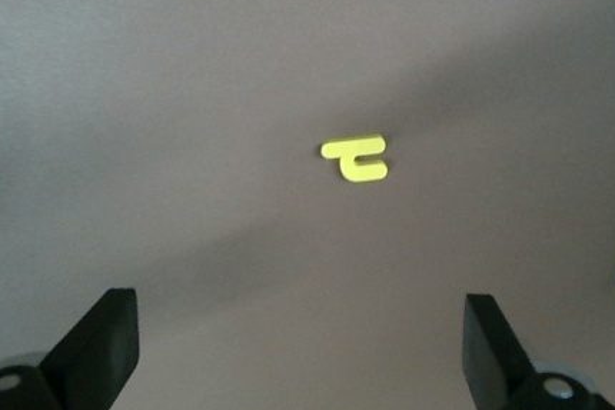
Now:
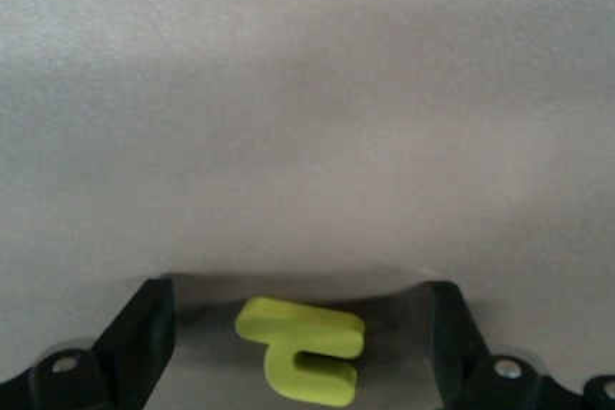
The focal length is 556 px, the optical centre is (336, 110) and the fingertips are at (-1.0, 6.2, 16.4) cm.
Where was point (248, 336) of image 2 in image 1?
[329, 156]
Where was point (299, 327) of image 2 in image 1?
[353, 147]
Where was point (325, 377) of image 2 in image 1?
[370, 166]
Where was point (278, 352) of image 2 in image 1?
[345, 159]
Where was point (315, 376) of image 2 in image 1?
[365, 167]
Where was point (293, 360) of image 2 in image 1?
[353, 161]
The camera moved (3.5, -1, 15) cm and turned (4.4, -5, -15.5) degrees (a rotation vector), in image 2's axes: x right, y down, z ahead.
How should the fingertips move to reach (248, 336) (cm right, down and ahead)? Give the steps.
Match in image 1: (329, 156)
Lens distortion: small
Without the rotation = (329, 156) rotated by (-4.4, 5, 15.5) degrees = (359, 202)
Disparity in y = 202 - 336 = -134 px
Pixels from centre = 202 - 110 = 92 px
Depth = (focal length · move down - pixels from centre · move ahead) / disparity = (556 · (-1) - 92 · 15) / (-134) = (-556 - 1380) / (-134) = -1936 / (-134) = 14.4 cm
Right of the camera = (x - centre x) · depth / focal length = (248 - 336) · 14.4 / 556 = -2.3 cm
Down from the camera = (y - centre y) · depth / focal length = (336 - 110) · 14.4 / 556 = 5.9 cm
From the fingertips = (right, down, depth) - fingertips = (-2.3, 5.9, 14.4) - (-1.0, 6.2, 16.4) = (-1.3, -0.3, -2.0) cm
Between the fingers? yes
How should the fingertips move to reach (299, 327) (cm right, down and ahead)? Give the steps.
Match in image 1: (353, 147)
Lens distortion: small
Without the rotation = (353, 147) rotated by (-4.4, 5, 15.5) degrees = (385, 200)
Disparity in y = 200 - 327 = -127 px
Pixels from centre = 200 - 110 = 90 px
Depth = (focal length · move down - pixels from centre · move ahead) / disparity = (556 · (-1) - 90 · 15) / (-127) = (-556 - 1350) / (-127) = -1906 / (-127) = 15.0 cm
Right of the camera = (x - centre x) · depth / focal length = (299 - 336) · 15.0 / 556 = -1.0 cm
Down from the camera = (y - centre y) · depth / focal length = (327 - 110) · 15.0 / 556 = 5.9 cm
From the fingertips = (right, down, depth) - fingertips = (-1.0, 5.9, 15.0) - (-1.0, 6.2, 16.4) = (0.0, -0.3, -1.4) cm
Between the fingers? yes
